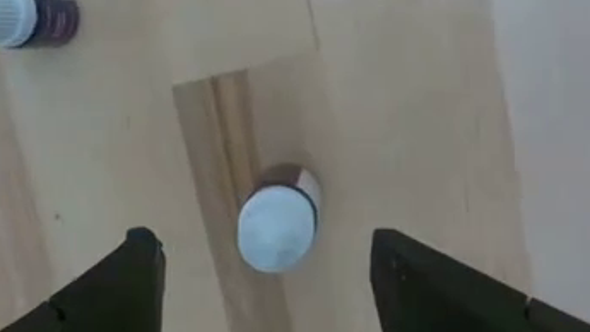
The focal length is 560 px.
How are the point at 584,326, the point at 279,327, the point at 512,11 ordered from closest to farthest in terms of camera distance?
1. the point at 584,326
2. the point at 512,11
3. the point at 279,327

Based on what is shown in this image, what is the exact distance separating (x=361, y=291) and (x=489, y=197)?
0.044 metres

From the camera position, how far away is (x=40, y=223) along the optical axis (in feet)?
0.561

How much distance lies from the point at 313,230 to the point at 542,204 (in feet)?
0.217

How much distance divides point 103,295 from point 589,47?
132 millimetres

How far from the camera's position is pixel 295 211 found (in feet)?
0.423

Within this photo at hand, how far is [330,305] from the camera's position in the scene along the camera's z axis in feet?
0.555

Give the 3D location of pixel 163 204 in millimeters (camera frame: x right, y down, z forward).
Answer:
(-41, 12, 166)

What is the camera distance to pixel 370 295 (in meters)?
0.167

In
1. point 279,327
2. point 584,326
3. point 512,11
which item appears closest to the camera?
point 584,326

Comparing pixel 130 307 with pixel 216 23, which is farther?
pixel 216 23

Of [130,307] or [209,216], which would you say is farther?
[209,216]

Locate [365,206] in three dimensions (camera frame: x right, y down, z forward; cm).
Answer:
(1.9, 1.1, 16.2)

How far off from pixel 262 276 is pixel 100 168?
0.060m

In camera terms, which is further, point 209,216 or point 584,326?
point 209,216

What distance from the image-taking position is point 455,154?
15.7 centimetres

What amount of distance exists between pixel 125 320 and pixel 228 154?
0.298 ft

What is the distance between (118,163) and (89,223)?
0.075 ft

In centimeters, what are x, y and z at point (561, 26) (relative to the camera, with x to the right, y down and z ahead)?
(6.6, -3.5, 14.8)

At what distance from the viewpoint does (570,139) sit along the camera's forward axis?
15.4 cm

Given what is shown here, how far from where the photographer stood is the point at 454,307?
3.10 inches

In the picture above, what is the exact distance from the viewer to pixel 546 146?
15.5 cm

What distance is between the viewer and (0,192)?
170 mm
